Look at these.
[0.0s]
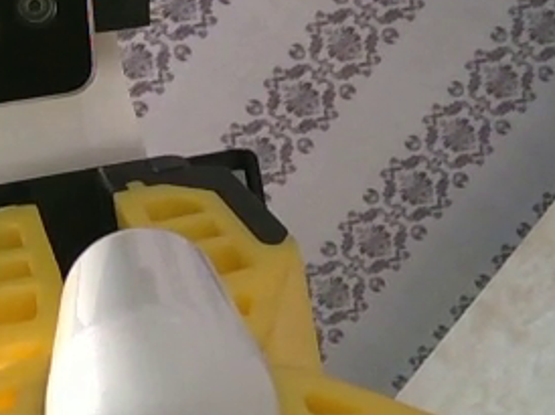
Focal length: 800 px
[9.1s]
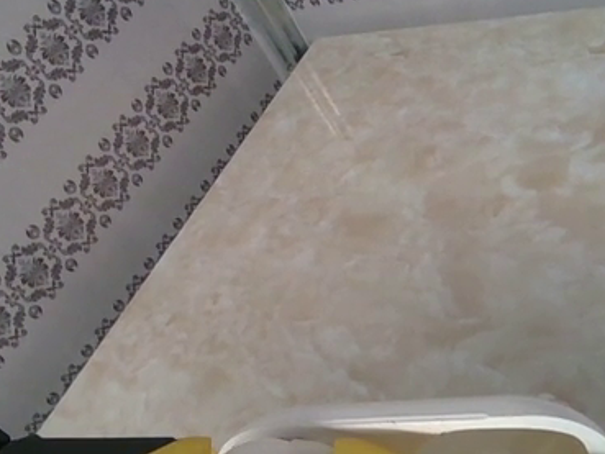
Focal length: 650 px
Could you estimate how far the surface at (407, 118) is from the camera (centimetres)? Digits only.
62.0

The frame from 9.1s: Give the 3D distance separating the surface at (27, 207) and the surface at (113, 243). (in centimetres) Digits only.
10.9

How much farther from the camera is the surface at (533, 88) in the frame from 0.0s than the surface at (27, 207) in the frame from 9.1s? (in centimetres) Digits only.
11.0

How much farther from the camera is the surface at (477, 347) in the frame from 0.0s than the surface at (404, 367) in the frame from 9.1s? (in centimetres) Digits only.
21.5

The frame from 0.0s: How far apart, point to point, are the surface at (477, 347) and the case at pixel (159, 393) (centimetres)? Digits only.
62.2

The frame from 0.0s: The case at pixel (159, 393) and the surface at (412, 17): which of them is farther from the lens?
surface at (412, 17)

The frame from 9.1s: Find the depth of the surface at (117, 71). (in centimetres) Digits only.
68.5

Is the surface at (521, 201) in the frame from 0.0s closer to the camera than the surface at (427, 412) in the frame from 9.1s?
no

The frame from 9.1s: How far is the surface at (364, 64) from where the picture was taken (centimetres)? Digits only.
72.0

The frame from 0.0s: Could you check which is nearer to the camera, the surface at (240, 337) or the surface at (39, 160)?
surface at (240, 337)

